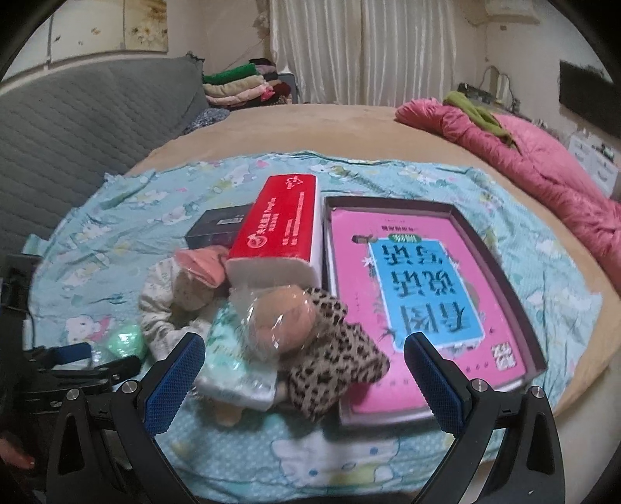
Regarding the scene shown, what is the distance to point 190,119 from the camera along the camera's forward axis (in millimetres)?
1179

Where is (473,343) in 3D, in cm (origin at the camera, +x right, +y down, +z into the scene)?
(17.5, 8.2, 19.7)

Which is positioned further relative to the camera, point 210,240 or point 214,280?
point 210,240

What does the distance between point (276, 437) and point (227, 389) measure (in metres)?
0.07

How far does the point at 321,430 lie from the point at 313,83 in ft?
9.58

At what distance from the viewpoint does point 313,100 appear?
7.427 feet

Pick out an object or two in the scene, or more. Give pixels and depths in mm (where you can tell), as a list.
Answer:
- green sponge (124, 341): 177 mm
- wrapped tan sponge (283, 318): 141 mm
- red tissue box (283, 229): 208 mm
- dark box (221, 229): 257 mm
- leopard scrunchie (334, 372): 139 mm
- pink quilt (543, 167)

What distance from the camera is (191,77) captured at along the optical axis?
1.14 meters

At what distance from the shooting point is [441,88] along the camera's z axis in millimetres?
2041

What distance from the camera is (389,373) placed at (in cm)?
18.7

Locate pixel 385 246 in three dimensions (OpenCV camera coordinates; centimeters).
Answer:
(10.6, -2.6, 30.8)

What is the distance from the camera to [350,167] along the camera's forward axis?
1.755 feet

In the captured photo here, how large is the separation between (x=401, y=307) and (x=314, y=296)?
0.11m

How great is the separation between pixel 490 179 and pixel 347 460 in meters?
0.66

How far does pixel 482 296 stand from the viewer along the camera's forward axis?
0.24m

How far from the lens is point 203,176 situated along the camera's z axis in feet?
1.75

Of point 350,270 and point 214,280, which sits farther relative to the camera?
point 350,270

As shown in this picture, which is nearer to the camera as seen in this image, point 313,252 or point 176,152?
point 313,252
